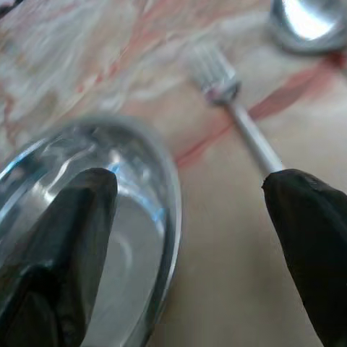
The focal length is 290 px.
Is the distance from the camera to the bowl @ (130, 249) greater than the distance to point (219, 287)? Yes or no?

yes

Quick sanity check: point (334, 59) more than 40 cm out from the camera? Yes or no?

no

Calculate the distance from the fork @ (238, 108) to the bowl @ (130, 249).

Around 10 cm.

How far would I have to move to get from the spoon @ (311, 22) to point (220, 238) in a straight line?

Approximately 13 cm.

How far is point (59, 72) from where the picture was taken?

Depth: 33 cm.

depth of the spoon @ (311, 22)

It's 17 cm away.

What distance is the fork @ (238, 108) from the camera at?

I'd estimate 17 cm.

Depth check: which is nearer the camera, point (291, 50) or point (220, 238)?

Point (220, 238).

